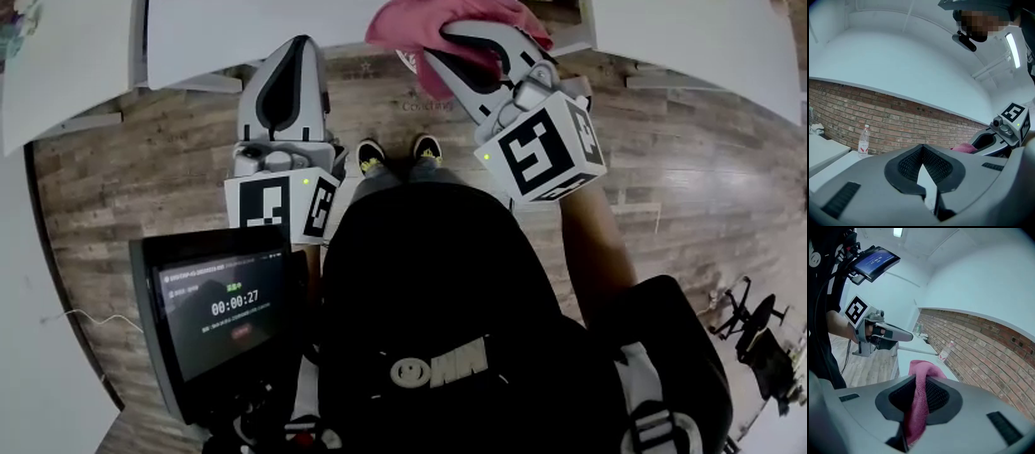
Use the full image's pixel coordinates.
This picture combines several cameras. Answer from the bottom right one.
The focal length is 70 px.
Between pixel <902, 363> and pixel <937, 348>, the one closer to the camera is pixel <902, 363>.
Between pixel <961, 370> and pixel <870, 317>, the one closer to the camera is pixel <870, 317>.
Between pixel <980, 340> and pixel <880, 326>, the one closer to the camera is pixel <880, 326>.
